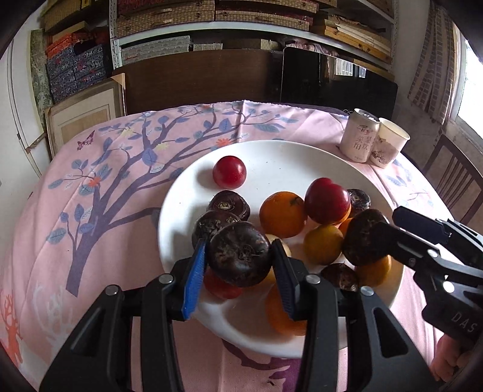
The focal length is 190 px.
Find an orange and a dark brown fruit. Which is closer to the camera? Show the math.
Orange: at (282, 213), depth ≈ 15.5 cm
Dark brown fruit: at (238, 257), depth ≈ 10.4 cm
Comparison: 10.4 < 15.5
Answer: dark brown fruit
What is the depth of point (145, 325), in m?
0.048
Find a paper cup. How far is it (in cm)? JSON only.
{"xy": [391, 138], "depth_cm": 23.2}
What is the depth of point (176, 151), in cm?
28.3
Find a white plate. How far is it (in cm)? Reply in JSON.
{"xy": [277, 165], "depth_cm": 25.0}
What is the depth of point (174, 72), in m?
0.762
